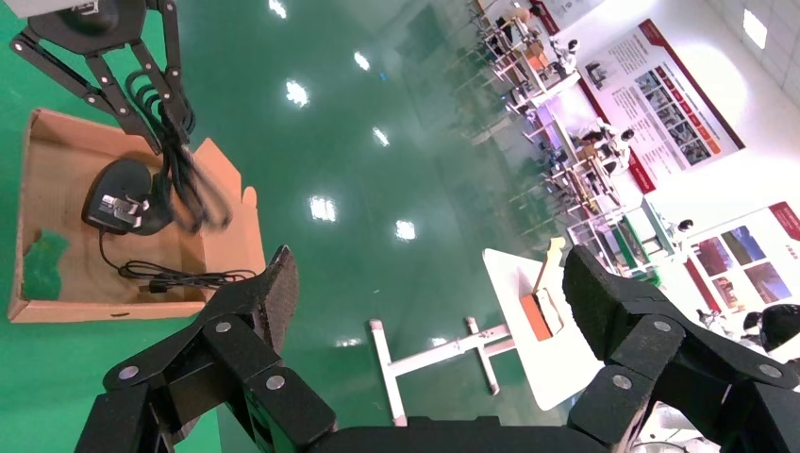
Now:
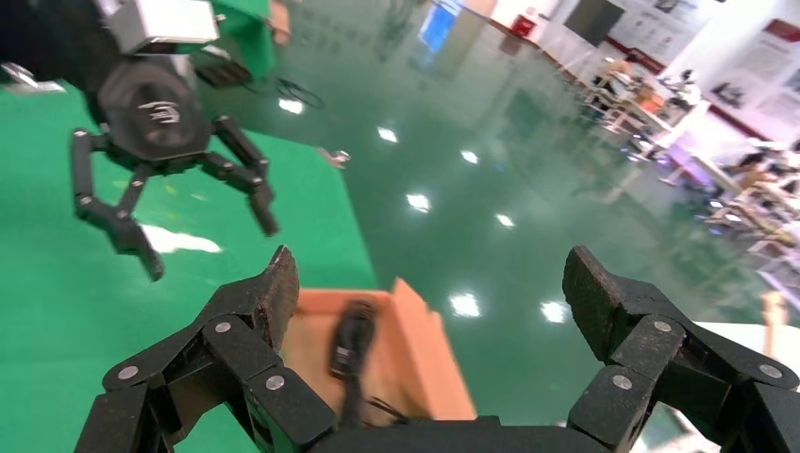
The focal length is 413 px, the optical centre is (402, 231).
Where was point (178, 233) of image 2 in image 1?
out of view
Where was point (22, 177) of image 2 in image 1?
out of view
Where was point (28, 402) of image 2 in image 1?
out of view
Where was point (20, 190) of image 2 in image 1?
out of view
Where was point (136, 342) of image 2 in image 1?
out of view
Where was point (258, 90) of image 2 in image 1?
out of view
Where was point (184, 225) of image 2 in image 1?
out of view
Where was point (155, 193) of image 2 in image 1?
out of view
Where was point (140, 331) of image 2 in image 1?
out of view
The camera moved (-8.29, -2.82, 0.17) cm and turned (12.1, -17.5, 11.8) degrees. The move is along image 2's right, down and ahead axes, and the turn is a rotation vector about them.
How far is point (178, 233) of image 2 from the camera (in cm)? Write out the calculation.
In image 1: out of view, so can't triangulate
Depth by eye ≈ 60.2 cm
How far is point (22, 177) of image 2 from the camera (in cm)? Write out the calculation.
In image 1: out of view, so can't triangulate
Depth by eye ≈ 54.7 cm
